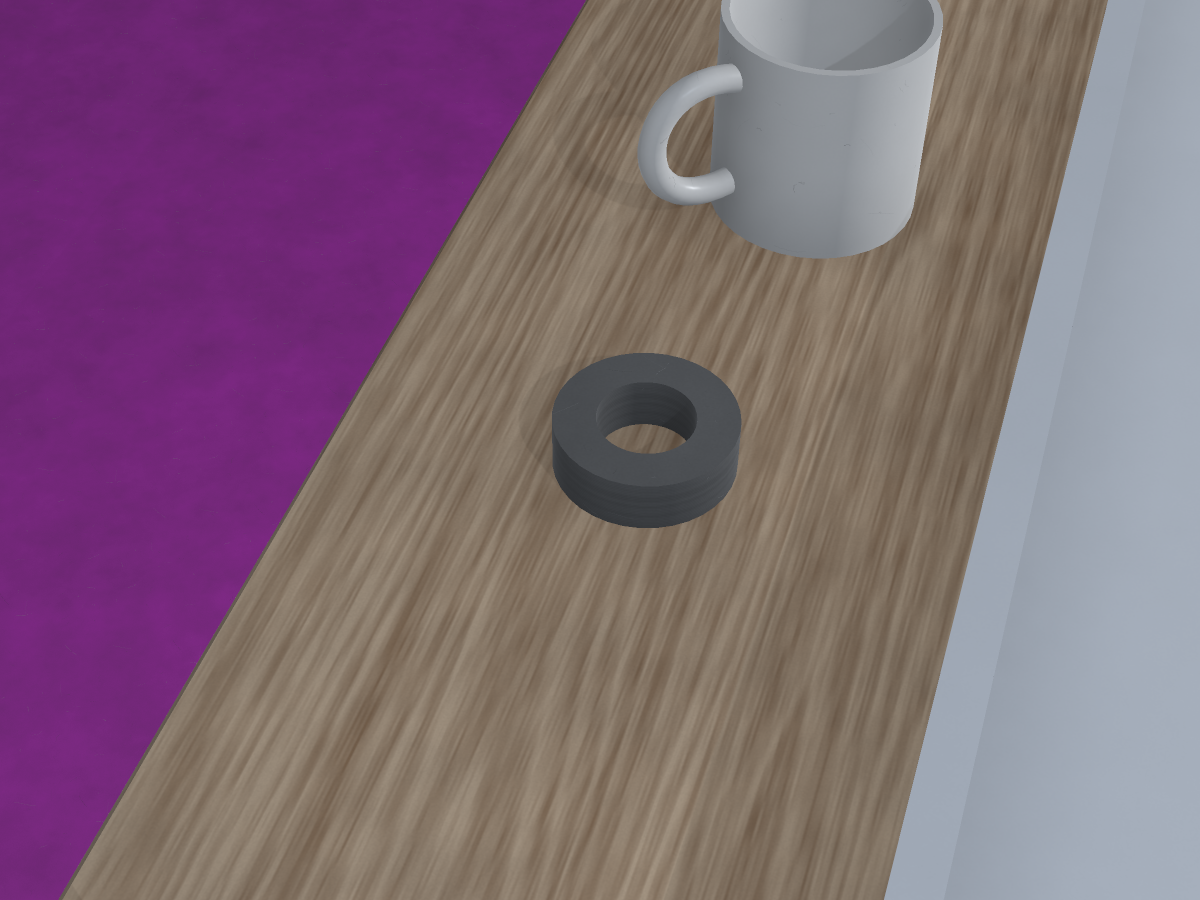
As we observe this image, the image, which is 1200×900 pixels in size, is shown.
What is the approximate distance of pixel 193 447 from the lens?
1.75 metres

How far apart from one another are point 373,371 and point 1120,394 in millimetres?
249

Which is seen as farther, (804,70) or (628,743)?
(804,70)

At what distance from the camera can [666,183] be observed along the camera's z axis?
66.4 cm

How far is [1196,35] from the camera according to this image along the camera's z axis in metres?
0.78

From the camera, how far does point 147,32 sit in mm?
2214

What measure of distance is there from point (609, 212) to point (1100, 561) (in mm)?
227

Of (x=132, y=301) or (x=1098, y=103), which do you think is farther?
(x=132, y=301)

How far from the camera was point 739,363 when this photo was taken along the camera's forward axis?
647 mm

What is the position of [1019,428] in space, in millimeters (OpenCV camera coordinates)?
(114, -6, 520)

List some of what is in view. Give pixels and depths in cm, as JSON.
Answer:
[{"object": "mug", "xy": [807, 125], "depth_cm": 64.5}]

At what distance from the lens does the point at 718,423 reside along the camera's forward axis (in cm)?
60.0

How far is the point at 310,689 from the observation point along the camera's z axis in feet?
1.80

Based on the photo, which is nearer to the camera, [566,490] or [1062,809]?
[1062,809]

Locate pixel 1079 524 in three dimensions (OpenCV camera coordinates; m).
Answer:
(0.149, 0.023, 0.593)

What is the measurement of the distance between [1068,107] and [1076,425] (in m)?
0.18

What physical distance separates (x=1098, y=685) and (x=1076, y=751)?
0.03 metres

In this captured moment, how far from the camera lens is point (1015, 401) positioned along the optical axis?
0.53 meters
